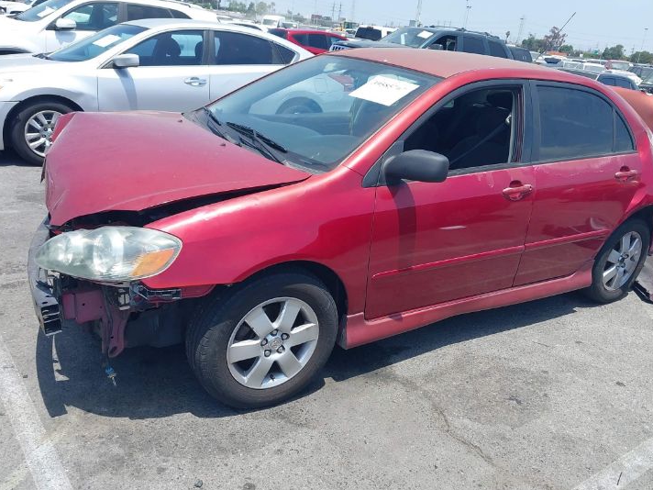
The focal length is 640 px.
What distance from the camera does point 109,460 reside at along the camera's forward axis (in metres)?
2.75

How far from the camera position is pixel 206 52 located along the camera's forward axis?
24.9 ft

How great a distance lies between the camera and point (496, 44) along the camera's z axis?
13450mm

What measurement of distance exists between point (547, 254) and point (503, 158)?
77 cm

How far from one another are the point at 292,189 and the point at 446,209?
0.93m

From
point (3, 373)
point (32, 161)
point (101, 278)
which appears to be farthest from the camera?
point (32, 161)

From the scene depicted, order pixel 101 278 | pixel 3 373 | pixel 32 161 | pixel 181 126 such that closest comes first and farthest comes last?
pixel 101 278
pixel 3 373
pixel 181 126
pixel 32 161

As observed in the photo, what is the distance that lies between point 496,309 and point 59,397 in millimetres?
3046

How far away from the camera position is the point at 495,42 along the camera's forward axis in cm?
1345

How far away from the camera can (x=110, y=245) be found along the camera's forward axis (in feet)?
8.91

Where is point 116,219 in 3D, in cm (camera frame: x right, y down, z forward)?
(-96, -11, 293)

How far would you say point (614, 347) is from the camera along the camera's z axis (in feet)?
14.2

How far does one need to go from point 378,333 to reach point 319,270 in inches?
22.1

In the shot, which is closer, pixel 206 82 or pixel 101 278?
pixel 101 278

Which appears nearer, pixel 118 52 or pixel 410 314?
pixel 410 314

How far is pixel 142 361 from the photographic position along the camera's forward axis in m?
3.50

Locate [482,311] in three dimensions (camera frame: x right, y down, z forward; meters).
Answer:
(1.16, 0.49, 4.67)

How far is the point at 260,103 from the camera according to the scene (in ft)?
13.7

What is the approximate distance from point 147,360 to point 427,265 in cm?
164

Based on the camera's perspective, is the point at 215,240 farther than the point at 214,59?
No

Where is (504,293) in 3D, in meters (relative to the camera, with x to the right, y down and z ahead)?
(1.16, 0.31, 4.09)

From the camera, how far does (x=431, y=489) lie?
2785 millimetres

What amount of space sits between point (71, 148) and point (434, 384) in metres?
2.39
